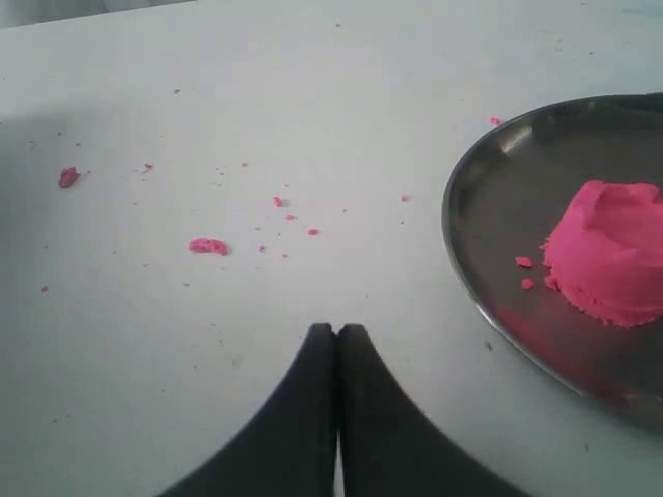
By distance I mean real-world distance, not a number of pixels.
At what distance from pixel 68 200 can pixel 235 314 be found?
18.4 centimetres

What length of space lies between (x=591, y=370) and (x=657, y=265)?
5.8cm

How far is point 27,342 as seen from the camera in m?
0.294

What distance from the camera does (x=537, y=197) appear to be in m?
0.330

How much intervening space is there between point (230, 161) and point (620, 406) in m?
0.297

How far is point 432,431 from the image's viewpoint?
7.5 centimetres

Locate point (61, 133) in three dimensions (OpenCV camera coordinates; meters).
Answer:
(-0.237, -0.082, 0.456)

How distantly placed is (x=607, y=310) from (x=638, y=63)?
0.279 meters

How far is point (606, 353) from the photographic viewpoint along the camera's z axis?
0.820 feet

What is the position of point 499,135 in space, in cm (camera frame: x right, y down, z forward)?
(11.8, -6.3, 35.7)

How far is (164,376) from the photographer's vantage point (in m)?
0.268

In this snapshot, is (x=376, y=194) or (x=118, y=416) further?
(x=376, y=194)

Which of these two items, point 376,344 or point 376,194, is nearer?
point 376,344

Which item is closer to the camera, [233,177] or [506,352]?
[506,352]

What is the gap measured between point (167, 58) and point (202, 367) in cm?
38.4

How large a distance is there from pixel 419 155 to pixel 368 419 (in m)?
0.315

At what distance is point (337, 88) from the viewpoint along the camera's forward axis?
45.9 cm

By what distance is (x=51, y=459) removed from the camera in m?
0.244

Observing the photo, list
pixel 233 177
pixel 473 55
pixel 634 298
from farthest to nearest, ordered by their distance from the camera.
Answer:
pixel 473 55 > pixel 233 177 > pixel 634 298

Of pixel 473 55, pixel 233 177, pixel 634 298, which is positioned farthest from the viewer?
pixel 473 55

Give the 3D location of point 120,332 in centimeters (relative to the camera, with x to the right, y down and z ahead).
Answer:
(-11.9, 6.1, 29.2)

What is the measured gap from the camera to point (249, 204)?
0.358 meters

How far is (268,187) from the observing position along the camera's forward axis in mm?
369
